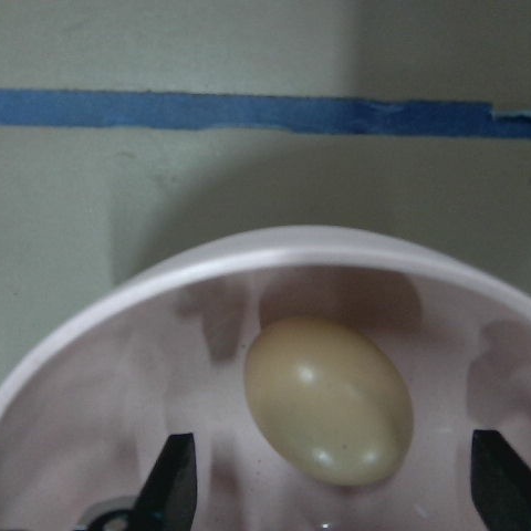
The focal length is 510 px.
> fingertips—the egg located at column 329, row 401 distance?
Approximately 31 mm.
